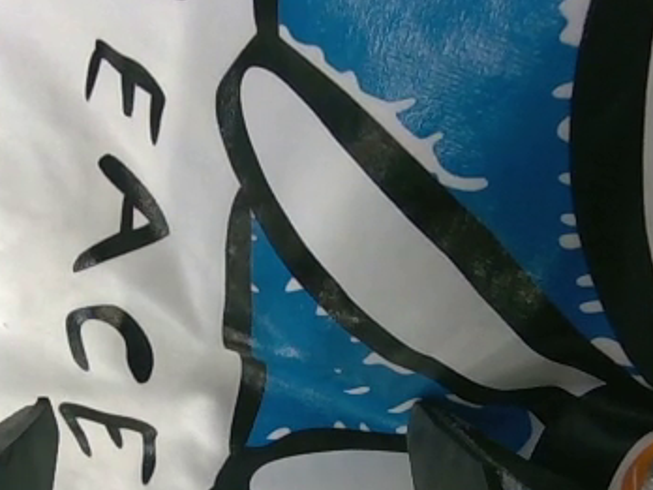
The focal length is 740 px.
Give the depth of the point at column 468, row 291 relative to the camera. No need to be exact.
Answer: ~5 inches.
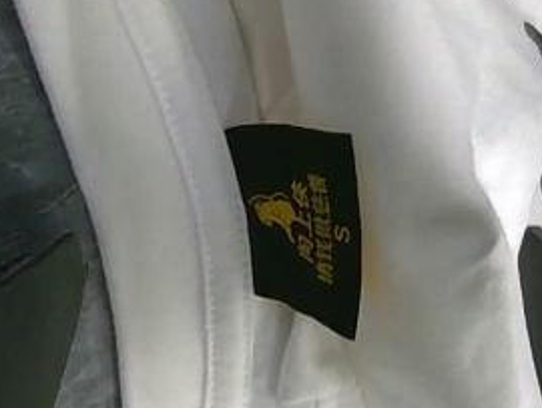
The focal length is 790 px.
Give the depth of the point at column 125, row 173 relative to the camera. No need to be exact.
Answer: ~6 inches.
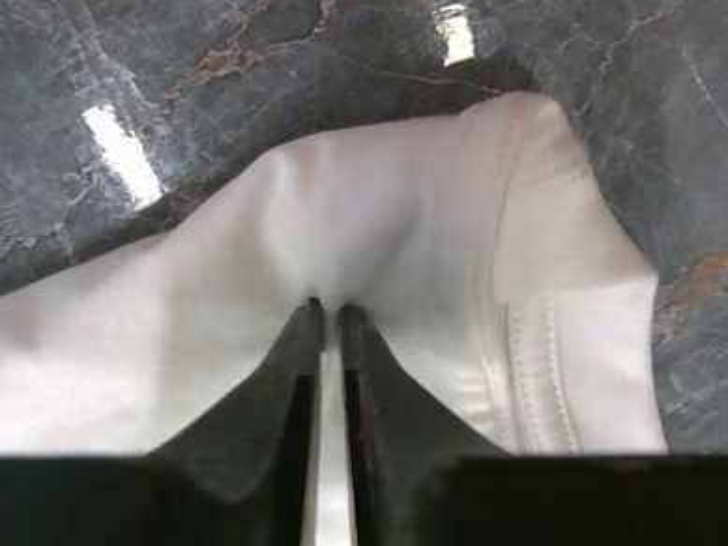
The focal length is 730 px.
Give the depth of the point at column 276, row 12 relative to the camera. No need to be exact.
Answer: ~5 inches.
